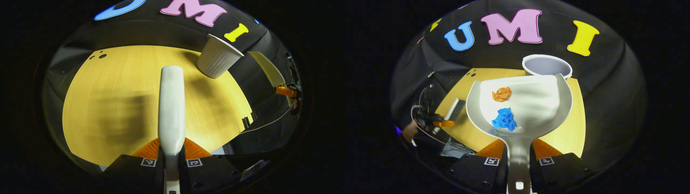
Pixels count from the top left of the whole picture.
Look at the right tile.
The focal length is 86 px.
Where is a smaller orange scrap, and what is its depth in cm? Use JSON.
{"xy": [501, 94], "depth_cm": 16.9}
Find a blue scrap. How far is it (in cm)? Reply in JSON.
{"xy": [505, 119], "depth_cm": 14.8}
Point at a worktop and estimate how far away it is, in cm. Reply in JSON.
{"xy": [574, 129], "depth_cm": 30.5}
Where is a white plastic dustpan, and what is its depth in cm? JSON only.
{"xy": [533, 105], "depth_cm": 15.8}
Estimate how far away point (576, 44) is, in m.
0.276
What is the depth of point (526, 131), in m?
0.136
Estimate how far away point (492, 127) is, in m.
0.145
